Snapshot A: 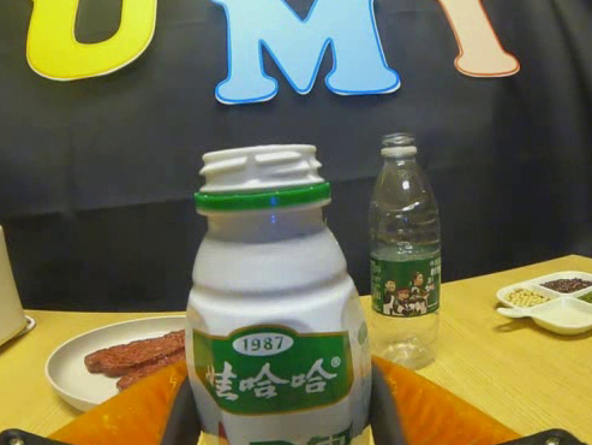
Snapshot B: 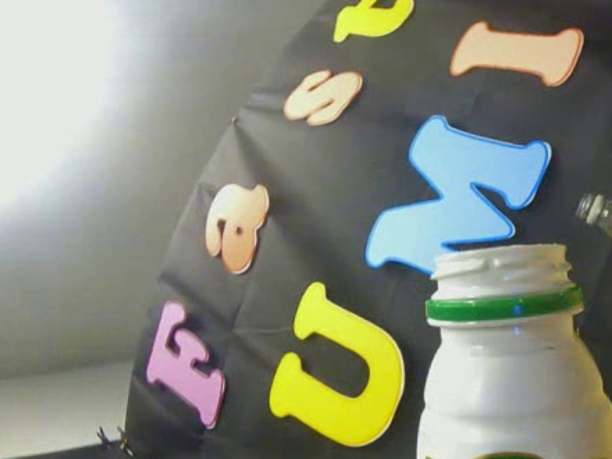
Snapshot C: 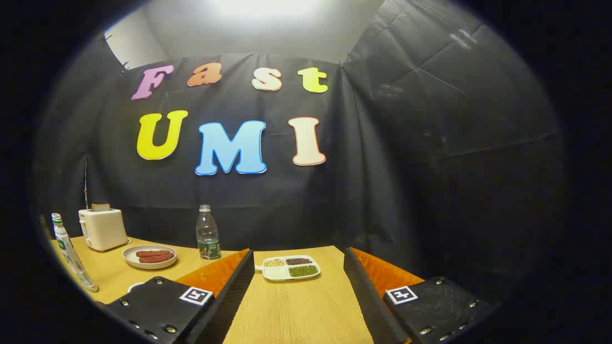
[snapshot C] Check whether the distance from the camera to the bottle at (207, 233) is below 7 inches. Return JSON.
{"answer": false}
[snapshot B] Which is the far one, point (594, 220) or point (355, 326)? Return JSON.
{"answer": "point (355, 326)"}
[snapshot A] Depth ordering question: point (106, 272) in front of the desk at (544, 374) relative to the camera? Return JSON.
{"answer": false}
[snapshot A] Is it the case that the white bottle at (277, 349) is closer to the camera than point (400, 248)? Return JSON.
{"answer": true}
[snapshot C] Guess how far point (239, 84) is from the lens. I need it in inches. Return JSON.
{"answer_in": 34.4}
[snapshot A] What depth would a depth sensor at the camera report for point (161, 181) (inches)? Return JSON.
{"answer_in": 23.4}
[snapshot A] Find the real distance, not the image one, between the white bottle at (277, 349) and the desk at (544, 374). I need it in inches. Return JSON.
{"answer_in": 9.8}
